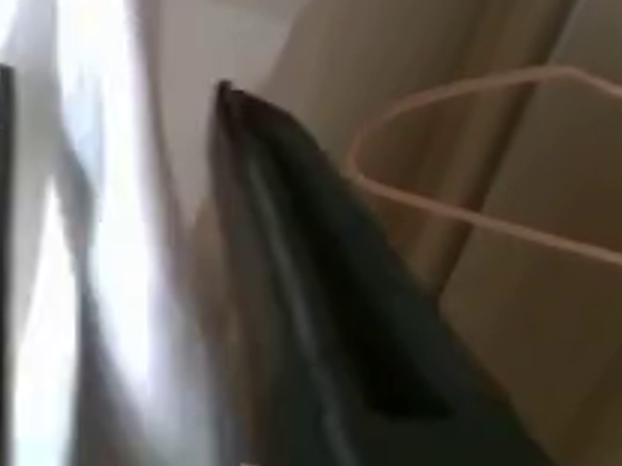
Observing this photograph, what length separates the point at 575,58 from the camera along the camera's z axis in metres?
0.745

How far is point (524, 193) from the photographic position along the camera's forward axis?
2.751 feet

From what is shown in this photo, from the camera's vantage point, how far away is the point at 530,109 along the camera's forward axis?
802 millimetres

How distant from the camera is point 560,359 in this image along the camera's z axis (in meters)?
0.863

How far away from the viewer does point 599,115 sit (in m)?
0.741
